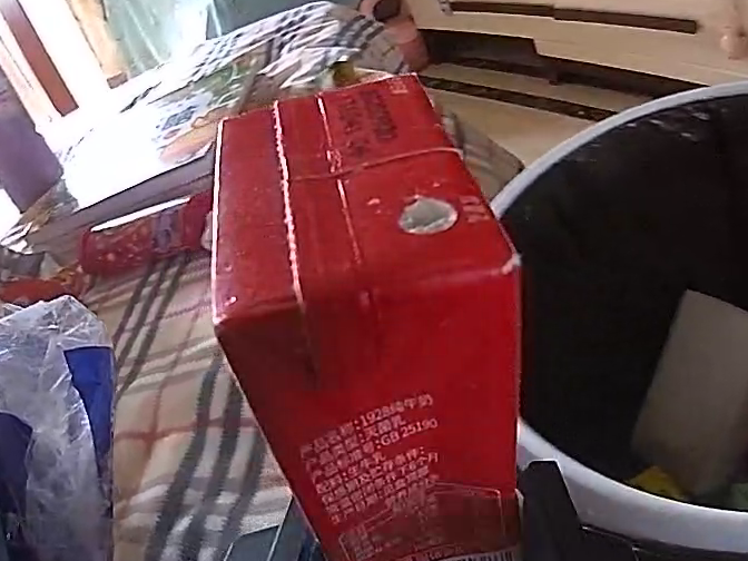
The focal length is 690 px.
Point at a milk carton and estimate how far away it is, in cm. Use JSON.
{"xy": [366, 338], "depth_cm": 6.8}
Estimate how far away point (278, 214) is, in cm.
7.4
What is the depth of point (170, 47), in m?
1.871
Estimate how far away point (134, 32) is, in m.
2.065
